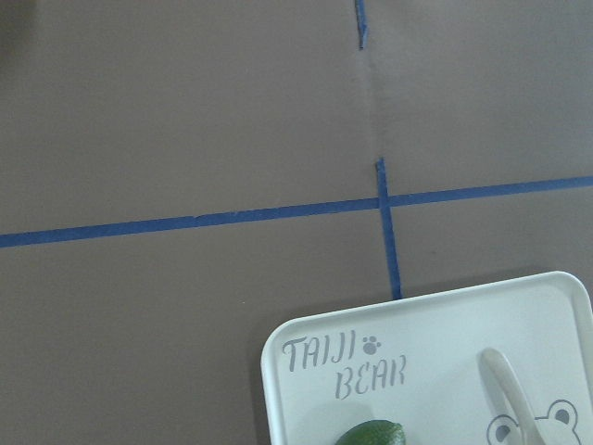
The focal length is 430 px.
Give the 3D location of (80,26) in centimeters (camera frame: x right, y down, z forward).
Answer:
(-18.2, -16.7, 36.1)

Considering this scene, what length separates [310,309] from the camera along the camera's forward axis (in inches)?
14.41

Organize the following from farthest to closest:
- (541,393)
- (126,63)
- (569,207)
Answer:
(569,207) → (541,393) → (126,63)

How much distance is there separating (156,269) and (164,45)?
0.19 m

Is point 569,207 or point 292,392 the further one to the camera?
point 569,207

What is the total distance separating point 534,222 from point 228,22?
0.34 metres

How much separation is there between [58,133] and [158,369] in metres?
0.21

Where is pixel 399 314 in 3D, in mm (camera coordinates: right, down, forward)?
(90, 78, 377)

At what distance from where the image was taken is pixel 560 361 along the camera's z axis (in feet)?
1.31

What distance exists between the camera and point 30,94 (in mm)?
348

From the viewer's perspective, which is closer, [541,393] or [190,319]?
[190,319]

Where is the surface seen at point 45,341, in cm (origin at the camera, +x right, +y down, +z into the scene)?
(-19.1, 8.9, 32.8)

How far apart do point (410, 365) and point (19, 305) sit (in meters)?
0.32

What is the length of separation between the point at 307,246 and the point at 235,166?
0.09m

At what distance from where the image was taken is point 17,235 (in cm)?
33.4

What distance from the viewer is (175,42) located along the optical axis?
37.4 centimetres

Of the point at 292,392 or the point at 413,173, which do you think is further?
the point at 413,173

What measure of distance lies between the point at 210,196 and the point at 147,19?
16.3cm

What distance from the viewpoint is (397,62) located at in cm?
40.9

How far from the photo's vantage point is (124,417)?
33.0 cm

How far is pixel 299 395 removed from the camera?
1.153ft

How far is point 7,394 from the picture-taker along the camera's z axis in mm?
319

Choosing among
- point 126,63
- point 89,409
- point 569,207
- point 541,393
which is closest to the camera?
point 89,409
